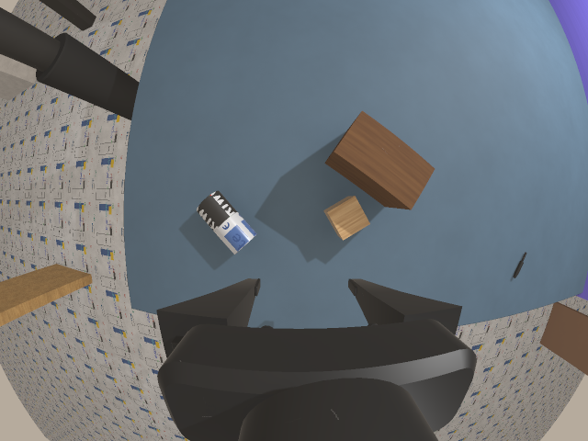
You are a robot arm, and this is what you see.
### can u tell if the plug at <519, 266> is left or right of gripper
Right.

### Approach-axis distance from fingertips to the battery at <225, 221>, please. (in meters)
Approx. 0.033 m.

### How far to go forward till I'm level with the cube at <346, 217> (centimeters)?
Approx. 3.1 cm.

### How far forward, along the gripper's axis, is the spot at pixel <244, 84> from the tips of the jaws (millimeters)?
Approx. 57 mm.

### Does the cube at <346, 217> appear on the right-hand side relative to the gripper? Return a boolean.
True

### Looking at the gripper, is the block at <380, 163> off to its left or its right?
Right.

